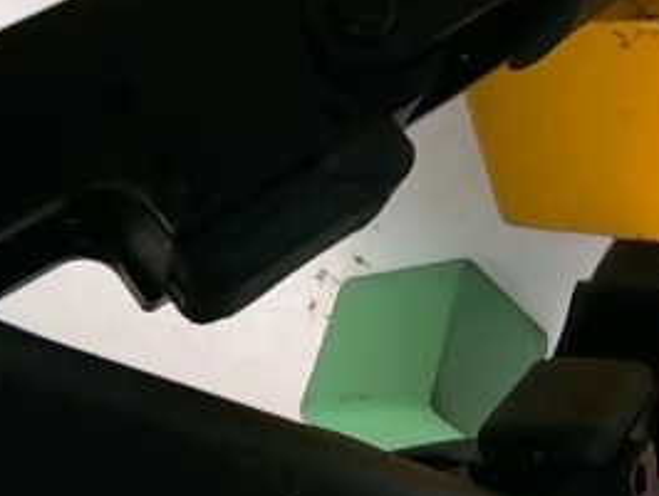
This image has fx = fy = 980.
the yellow block @ (x=657, y=102) depth:
13cm
the green block @ (x=410, y=360) vs the point at (x=147, y=88) depth delta:
18cm
sensor-to-point at (x=362, y=395) distance:
27cm
real distance the point at (x=362, y=395) to the yellow block @ (x=657, y=102):
16cm
camera range to the point at (x=563, y=306):
28cm
depth at the point at (x=449, y=288):
27cm
